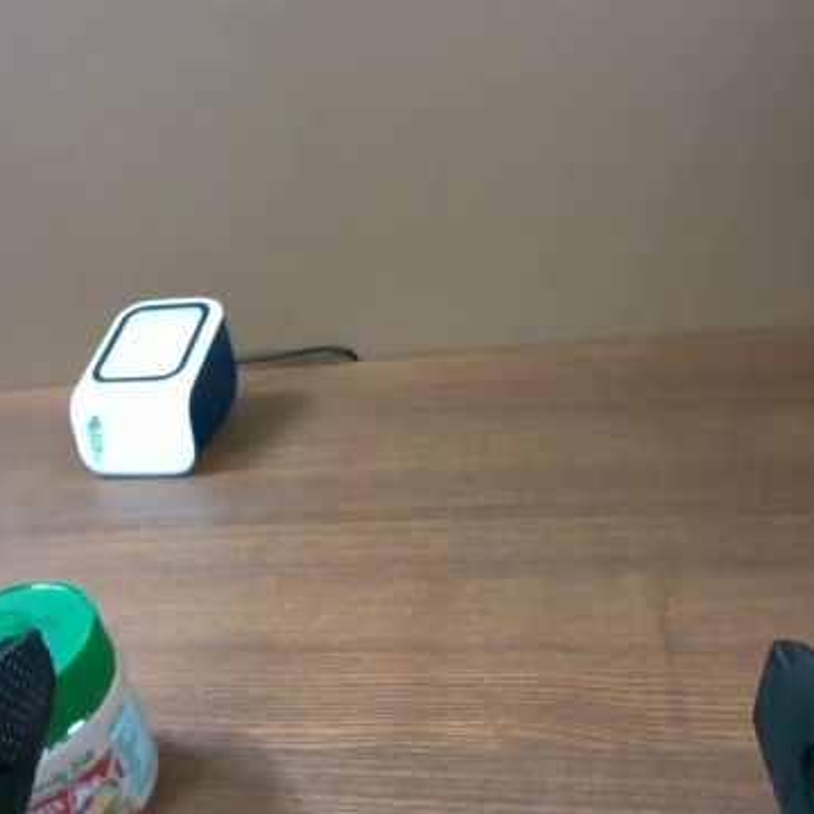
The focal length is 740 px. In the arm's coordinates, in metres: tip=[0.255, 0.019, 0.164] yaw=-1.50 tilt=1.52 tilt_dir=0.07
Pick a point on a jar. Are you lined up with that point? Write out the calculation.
Jar: pixel (98, 758)
Where the gripper would land if it went straight down: below the image
Gap right in the image ≈ -0.117 m
Gap up in the image ≈ 0.090 m
Image right, in the arm's axes = (cos(yaw), sin(yaw)) = (cos(-1.50), sin(-1.50)) = (0.071, -0.997)
Image up, in the arm's axes = (-sin(yaw), cos(yaw)) = (0.997, 0.071)
Move = gap right × image right + gap up × image up = -0.117 × (0.071, -0.997) + 0.090 × (0.997, 0.071) = (0.081, 0.123) m
Goal = tip + move = (0.255, 0.019) + (0.081, 0.123) = (0.336, 0.142) m
Distance to move = √(0.081² + 0.123²) = 0.147 m
Lined up (within 0.02 m)? 0.147 ≥ 0.02, so no
